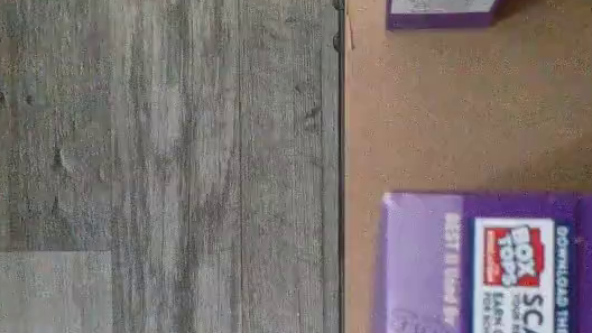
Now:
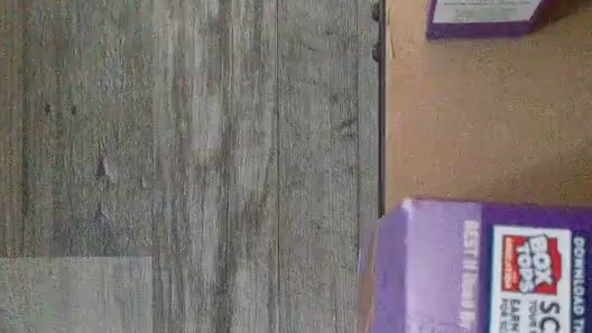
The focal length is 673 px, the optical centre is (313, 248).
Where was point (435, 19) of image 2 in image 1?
[393, 10]
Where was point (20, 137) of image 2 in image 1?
out of view
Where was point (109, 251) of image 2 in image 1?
[67, 246]
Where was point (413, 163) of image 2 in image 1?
[373, 157]
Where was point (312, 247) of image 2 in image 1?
[275, 241]
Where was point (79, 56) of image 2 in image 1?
[33, 43]
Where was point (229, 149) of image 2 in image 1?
[189, 141]
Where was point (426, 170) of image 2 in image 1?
[386, 166]
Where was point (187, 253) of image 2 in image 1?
[148, 248]
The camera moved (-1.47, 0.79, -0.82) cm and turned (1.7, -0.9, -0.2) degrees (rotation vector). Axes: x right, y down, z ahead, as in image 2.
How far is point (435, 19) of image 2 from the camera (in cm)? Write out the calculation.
Match in image 1: (393, 10)
Lens distortion: small
Without the rotation = (393, 10) rotated by (-1.7, 0.9, 0.2) degrees = (404, 32)
Shift in x = 404 - 435 = -31 px
Pixels from centre = 404 - 313 = 91 px
Depth = (focal length * move right - pixels from centre * move ahead) / shift = (673 * (-1.47) - 91 * (-0.82)) / (-31) = (-989.31 - (-74.62)) / (-31) = -914.69 / (-31) = 29.5 cm
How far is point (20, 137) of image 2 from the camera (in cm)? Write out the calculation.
Match in image 1: out of view, so can't triangulate
Depth: about 41.3 cm
